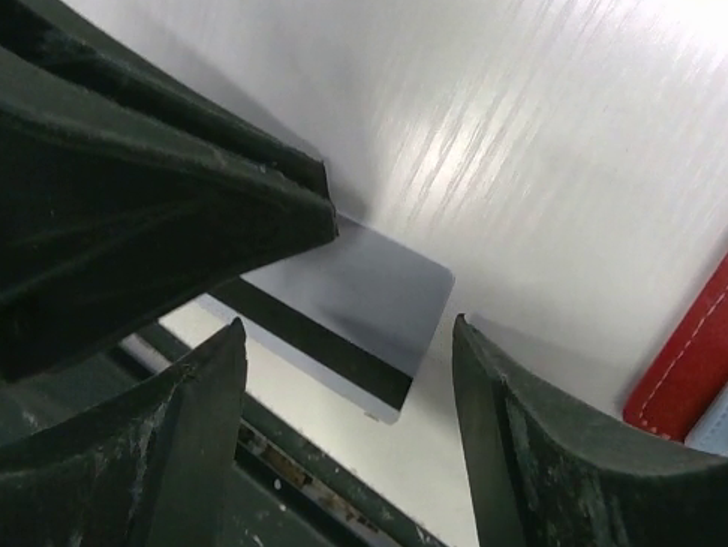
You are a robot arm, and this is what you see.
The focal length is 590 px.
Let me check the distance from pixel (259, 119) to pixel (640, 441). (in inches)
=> It comes to 5.0 inches.
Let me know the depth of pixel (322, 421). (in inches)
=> It's about 7.3 inches away.
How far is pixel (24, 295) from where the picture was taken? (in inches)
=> It's about 4.7 inches away.
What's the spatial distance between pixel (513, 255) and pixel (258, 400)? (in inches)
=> approx 4.1 inches
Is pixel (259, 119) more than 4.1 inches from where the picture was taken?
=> Yes
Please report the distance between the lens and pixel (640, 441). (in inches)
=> Roughly 3.0 inches from the viewpoint.
